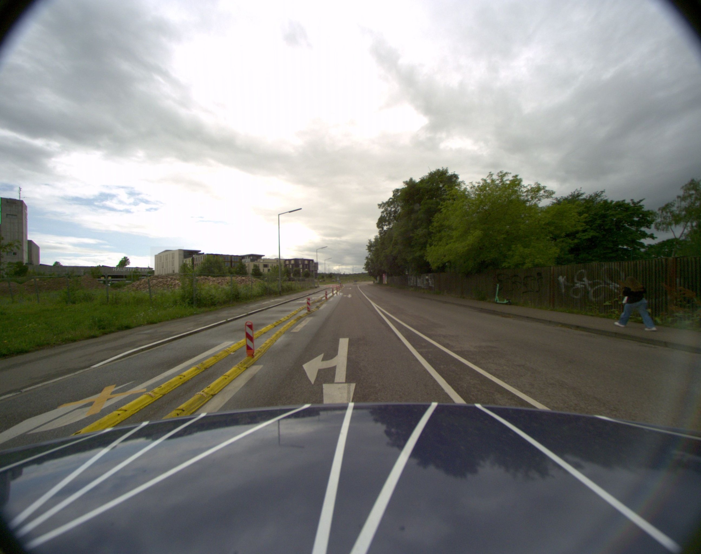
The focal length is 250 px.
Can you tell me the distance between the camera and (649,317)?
6.81 metres

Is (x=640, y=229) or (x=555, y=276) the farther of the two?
(x=640, y=229)

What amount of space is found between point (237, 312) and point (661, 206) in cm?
7919

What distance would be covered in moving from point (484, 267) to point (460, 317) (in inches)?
278

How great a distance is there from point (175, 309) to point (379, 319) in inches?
379

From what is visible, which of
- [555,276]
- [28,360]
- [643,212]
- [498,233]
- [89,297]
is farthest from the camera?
[643,212]

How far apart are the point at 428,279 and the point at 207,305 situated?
20.4m

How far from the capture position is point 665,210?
49388 millimetres

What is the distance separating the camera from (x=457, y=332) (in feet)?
25.2

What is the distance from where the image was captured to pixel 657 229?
162 ft

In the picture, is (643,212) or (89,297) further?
(643,212)

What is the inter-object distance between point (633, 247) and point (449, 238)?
160 feet

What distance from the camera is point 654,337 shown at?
6613 mm

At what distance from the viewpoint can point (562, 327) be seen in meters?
8.34

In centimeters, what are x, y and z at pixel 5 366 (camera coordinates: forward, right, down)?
(513, -723, 181)

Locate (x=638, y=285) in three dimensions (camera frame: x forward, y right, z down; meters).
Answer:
(6.94, 8.07, 0.16)

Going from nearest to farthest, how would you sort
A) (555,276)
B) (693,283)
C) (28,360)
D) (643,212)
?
(28,360) → (693,283) → (555,276) → (643,212)

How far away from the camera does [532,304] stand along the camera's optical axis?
12.7 meters

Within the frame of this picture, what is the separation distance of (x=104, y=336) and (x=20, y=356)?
187 centimetres

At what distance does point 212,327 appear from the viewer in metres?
8.96

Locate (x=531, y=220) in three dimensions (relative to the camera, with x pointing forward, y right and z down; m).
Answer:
(14.85, 10.84, -3.59)

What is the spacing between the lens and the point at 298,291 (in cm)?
3271

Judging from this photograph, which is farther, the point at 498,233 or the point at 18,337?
the point at 498,233
